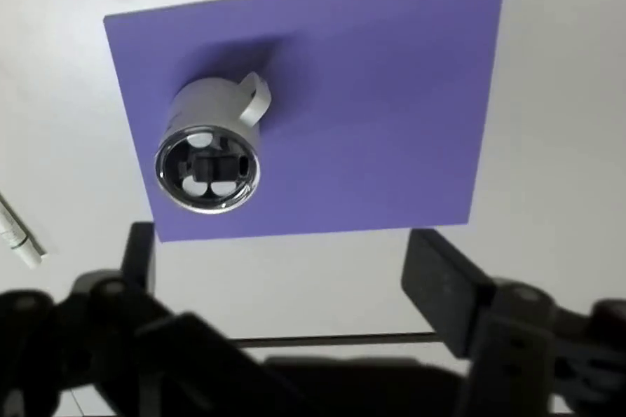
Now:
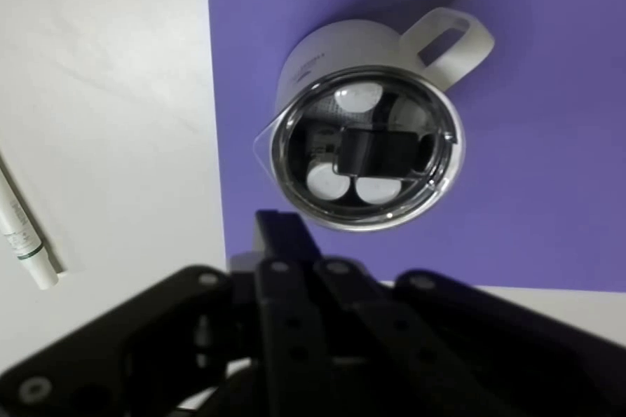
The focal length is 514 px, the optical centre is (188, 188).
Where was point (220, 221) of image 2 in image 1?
[149, 208]
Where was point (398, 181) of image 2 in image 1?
[234, 182]
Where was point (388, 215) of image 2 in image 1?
[231, 202]
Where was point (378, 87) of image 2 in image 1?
[209, 135]
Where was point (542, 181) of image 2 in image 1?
[347, 163]
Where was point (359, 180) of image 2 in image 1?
[212, 183]
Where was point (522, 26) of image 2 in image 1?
[312, 73]
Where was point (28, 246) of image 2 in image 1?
[17, 239]
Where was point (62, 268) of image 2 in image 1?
[43, 252]
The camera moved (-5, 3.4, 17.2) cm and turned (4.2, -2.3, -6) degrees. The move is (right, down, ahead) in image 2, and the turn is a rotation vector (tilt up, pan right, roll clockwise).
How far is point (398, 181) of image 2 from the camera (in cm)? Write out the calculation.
Match in image 1: (234, 182)
Lens distortion: small
Corrected for the turn = (234, 182) rotated by (-4.2, 2.3, 6) degrees = (253, 226)
Disparity in x = 253 - 398 = -145 px
Pixels from centre = 253 - 188 = 65 px
Depth = (focal length * move right - pixels from centre * move ahead) / disparity = (514 * (-5) - 65 * 17.2) / (-145) = (-2570 - 1118) / (-145) = -3688 / (-145) = 25.4 cm
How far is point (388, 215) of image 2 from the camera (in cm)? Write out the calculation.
Match in image 1: (231, 202)
Lens distortion: small
Corrected for the turn = (231, 202) rotated by (-4.2, 2.3, 6) degrees = (248, 245)
Disparity in x = 248 - 388 = -140 px
Pixels from centre = 248 - 188 = 60 px
Depth = (focal length * move right - pixels from centre * move ahead) / disparity = (514 * (-5) - 60 * 17.2) / (-140) = (-2570 - 1032) / (-140) = -3602 / (-140) = 25.7 cm
